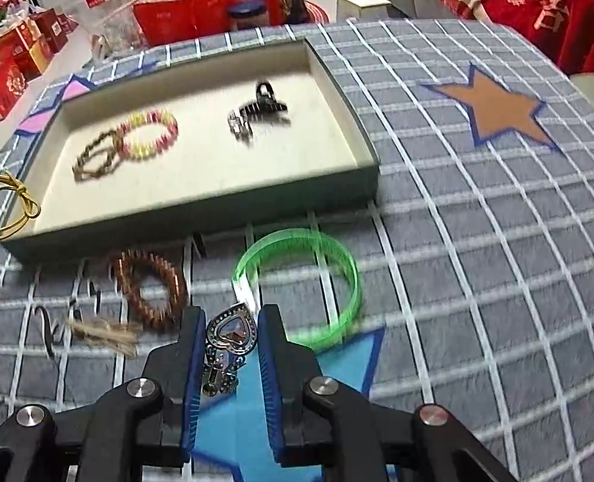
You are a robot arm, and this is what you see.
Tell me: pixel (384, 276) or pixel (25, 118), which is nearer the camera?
pixel (384, 276)
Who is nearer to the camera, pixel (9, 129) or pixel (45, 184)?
pixel (45, 184)
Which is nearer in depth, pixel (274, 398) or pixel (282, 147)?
pixel (274, 398)
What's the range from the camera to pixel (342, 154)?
about 0.283 metres
